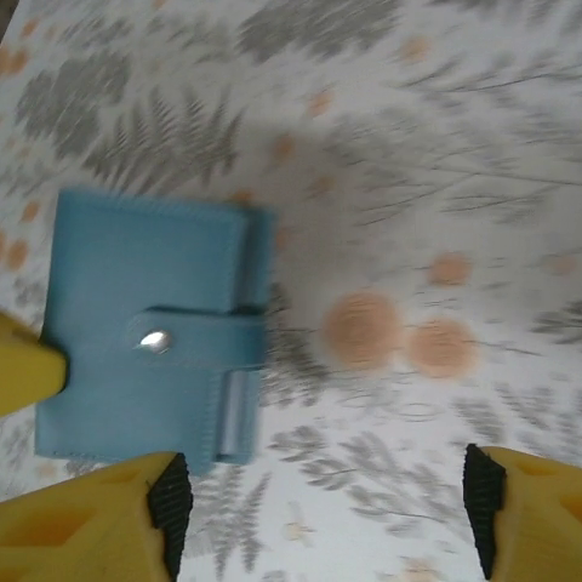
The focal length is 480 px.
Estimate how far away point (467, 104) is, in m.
0.245
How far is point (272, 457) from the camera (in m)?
0.247
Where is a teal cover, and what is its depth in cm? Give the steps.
Location: (141, 266)
Opposite edges: (45, 320), (264, 345)
Apparent size = √((264 - 45)² + (345 - 320)²) = 220 px
Physical size ≈ 8.4 cm
Depth = focal length · physical size / apparent size = 480 · 8.4 / 220 = 18.3 cm
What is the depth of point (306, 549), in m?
0.228
